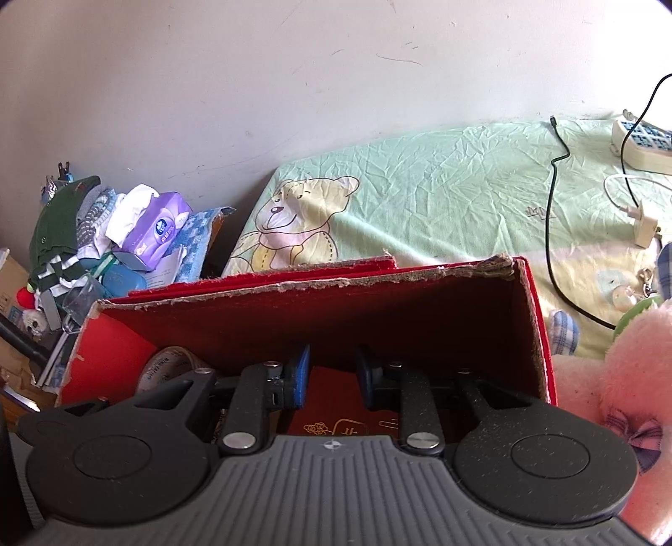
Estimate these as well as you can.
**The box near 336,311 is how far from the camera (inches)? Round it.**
6 inches.

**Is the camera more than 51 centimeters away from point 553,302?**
nope

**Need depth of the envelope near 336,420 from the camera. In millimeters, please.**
Its depth is about 177 millimeters.

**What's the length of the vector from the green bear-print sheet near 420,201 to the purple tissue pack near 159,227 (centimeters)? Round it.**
approx 44 centimeters

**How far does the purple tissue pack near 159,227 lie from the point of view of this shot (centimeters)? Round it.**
It's 50 centimeters away.

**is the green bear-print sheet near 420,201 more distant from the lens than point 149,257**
nope

